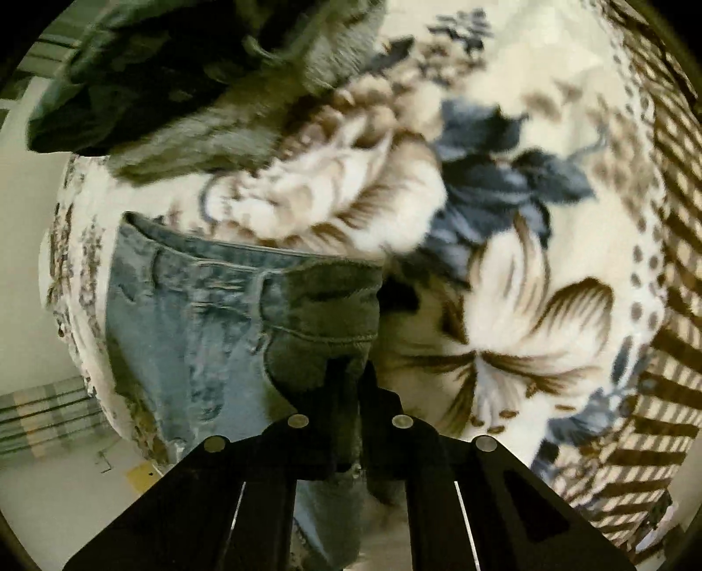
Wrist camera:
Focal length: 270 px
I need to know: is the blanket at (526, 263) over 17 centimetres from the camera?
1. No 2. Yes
1. No
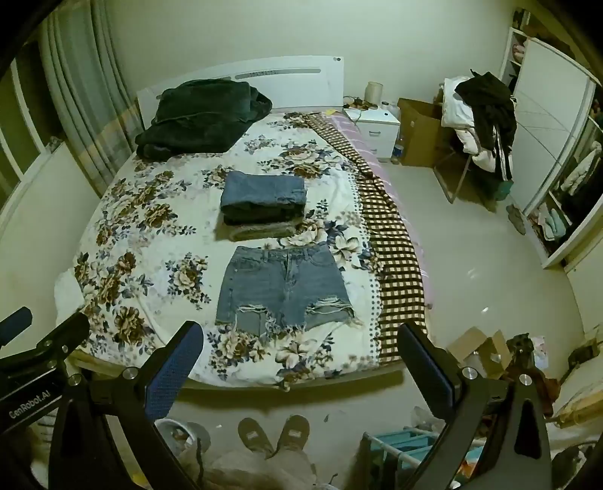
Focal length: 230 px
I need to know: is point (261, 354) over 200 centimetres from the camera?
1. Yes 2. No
2. No
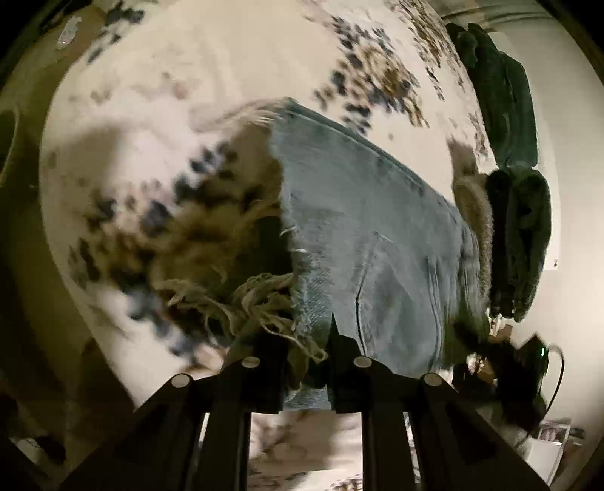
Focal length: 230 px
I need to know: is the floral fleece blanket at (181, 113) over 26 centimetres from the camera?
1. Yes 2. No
2. No
